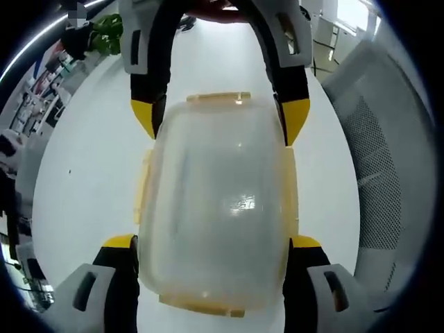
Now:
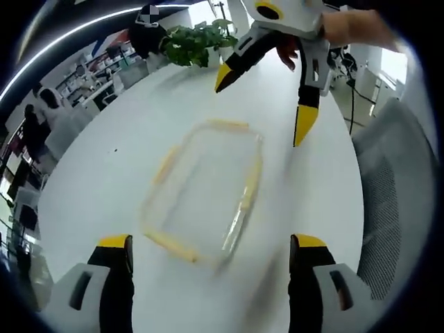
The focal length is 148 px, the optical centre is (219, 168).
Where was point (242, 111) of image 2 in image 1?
[184, 81]
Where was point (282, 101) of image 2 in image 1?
[229, 58]
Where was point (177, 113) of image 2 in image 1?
[117, 106]
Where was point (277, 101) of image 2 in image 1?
[223, 59]
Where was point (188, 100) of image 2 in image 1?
[126, 87]
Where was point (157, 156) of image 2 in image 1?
[105, 164]
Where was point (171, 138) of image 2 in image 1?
[114, 138]
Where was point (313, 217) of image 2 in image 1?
[295, 192]
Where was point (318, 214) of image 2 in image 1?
[301, 187]
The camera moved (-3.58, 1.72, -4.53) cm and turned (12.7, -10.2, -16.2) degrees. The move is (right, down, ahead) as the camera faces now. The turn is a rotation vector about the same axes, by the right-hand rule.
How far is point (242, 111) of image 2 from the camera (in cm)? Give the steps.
Match in image 1: (184, 81)
Lens distortion: too large to triangulate
Estimated depth ≈ 33.9 cm
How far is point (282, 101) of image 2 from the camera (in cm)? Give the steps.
Match in image 1: (229, 58)
Lens distortion: too large to triangulate
Estimated depth ≈ 34.5 cm
